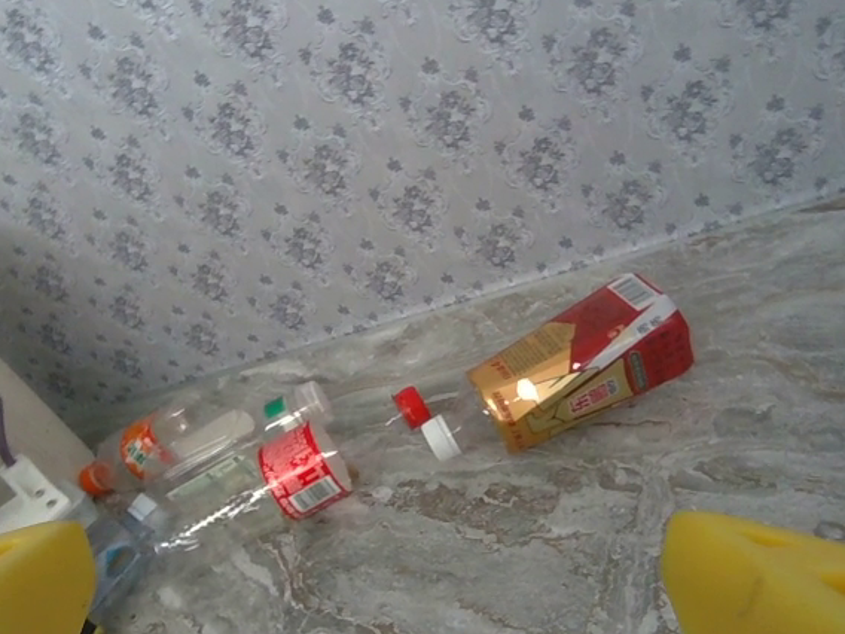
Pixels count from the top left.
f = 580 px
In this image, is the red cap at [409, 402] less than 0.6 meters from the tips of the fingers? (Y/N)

Y

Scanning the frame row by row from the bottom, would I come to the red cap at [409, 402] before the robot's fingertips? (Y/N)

N

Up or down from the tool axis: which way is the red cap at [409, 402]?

down

